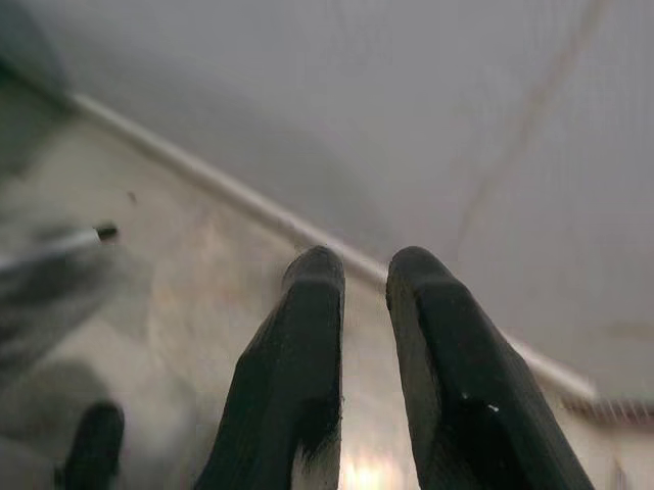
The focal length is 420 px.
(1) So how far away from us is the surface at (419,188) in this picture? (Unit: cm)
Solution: The camera is 38.0 centimeters from the surface at (419,188).
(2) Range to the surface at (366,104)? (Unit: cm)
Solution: About 32.8 centimeters from the camera.
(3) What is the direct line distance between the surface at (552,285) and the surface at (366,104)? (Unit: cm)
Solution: Close to 24.2 centimeters.
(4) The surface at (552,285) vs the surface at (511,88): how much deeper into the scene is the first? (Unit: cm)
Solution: By about 14.0 centimeters.
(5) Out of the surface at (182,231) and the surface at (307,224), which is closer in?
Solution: The surface at (307,224) is closest.
